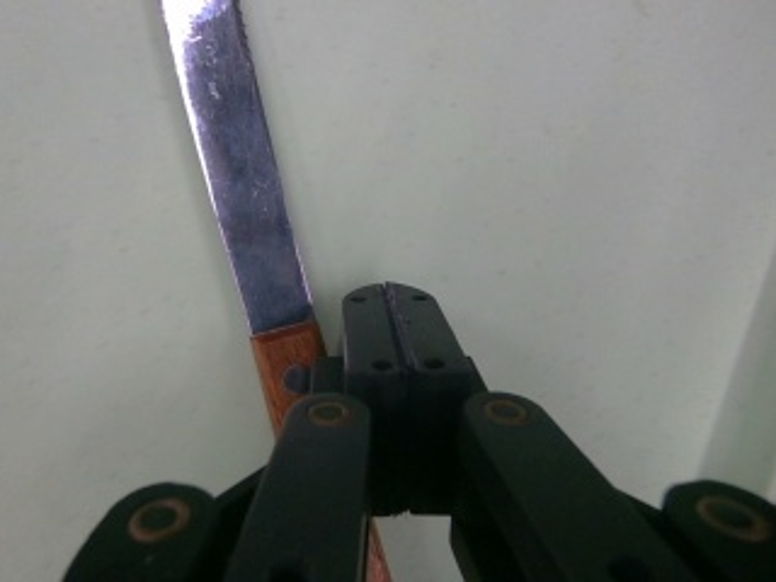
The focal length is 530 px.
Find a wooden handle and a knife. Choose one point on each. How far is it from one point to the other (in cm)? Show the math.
Wooden handle: pixel (289, 345), depth ≈ 9.4 cm
Knife: pixel (272, 272), depth ≈ 11.4 cm
Offset across the image ≈ 1.5 cm
Depth offset = 11.4 − 9.4 = 2.0 cm
Total distance = √(offset across the image² + depth offset²) = √(1.5² + 2.0²) = 2.5 cm
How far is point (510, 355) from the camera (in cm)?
12.3
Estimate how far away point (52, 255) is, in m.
0.106
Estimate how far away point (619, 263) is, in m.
0.128
